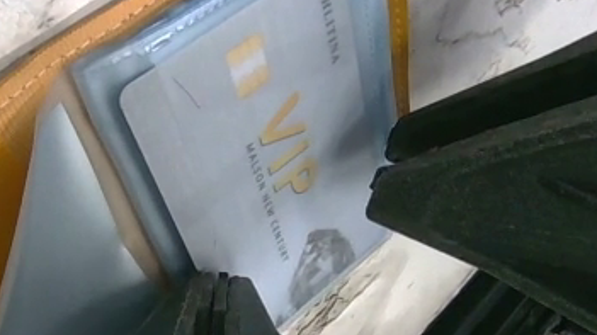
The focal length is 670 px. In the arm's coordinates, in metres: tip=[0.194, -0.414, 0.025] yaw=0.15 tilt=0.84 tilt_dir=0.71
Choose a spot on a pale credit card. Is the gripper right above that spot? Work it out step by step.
Pale credit card: pixel (257, 138)
Spot straight below the gripper: (215, 291)
Error right in the picture: about 0.012 m
Error up in the picture: about 0.033 m
Picture right, in the arm's axes = (cos(yaw), sin(yaw)) = (cos(0.15), sin(0.15)) = (0.989, 0.149)
Picture up, in the arm's axes = (-sin(yaw), cos(yaw)) = (-0.149, 0.989)
Move = error right * picture right + error up * picture up = 0.012 * (0.989, 0.149) + 0.033 * (-0.149, 0.989) = (0.007, 0.034) m
Target = tip + move = (0.194, -0.414) + (0.007, 0.034) = (0.201, -0.380) m
Distance to move = sqrt(0.007^2 + 0.034^2) = 0.035 m
Lined up (within 0.02 m)? 0.035 >= 0.02, so no
